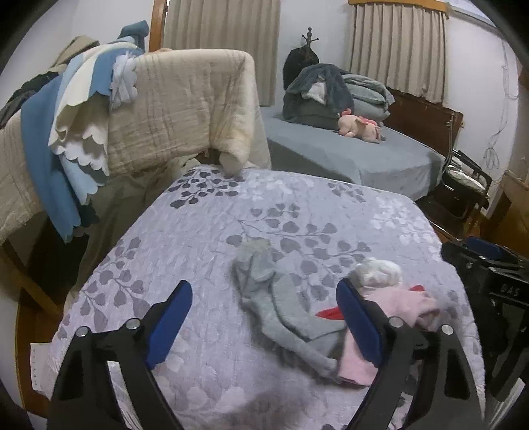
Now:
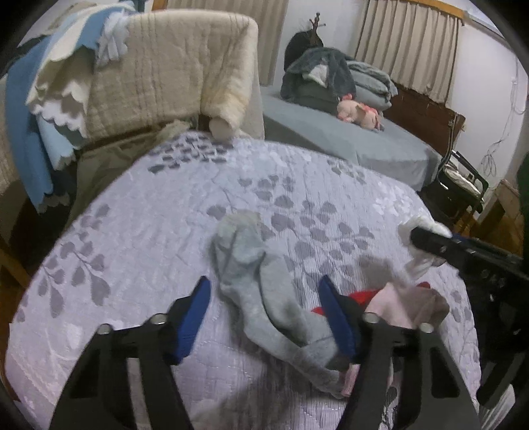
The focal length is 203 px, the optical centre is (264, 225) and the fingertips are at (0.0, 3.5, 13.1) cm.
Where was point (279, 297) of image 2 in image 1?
[287, 305]
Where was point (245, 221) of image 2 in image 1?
[258, 248]
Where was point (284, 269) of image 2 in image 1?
[290, 283]
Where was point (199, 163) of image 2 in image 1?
[214, 197]
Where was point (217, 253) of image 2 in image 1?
[238, 274]
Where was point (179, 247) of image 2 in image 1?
[206, 271]
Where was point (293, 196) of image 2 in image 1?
[298, 221]
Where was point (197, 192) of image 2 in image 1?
[216, 223]
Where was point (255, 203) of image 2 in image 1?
[266, 231]
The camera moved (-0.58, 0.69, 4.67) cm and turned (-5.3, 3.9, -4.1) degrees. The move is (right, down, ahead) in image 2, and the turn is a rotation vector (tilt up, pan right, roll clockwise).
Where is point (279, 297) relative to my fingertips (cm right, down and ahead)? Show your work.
Match in image 1: (287, 305)
Lens distortion: too large to triangulate
Depth by eye ≈ 13.0 cm
Right of the camera ≈ 1.0 cm
Down from the camera ≈ 4.8 cm
Offset = (right, down, depth) - fingertips = (1.0, 4.8, 13.0) - (0.0, 3.5, 13.1) = (1.0, 1.3, -0.1) cm
Between the fingers? maybe
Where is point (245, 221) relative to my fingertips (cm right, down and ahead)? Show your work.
Match in image 1: (258, 248)
Lens distortion: small
Without the rotation = (258, 248) rotated by (5.3, -3.9, 4.1) degrees = (243, 228)
Disparity in y = 228 - 221 = 7 px, too small to triangulate
Depth by eye ≈ 17.6 cm
Right of the camera = (x - centre x) * depth / focal length = (245 - 264) * 17.6 / 203 = -1.6 cm
Down from the camera = (y - centre y) * depth / focal length = (221 - 225) * 17.6 / 203 = -0.3 cm
Offset = (right, down, depth) - fingertips = (-1.6, -0.3, 17.6) - (0.0, 3.5, 13.1) = (-1.6, -3.8, 4.5) cm
Between the fingers? no
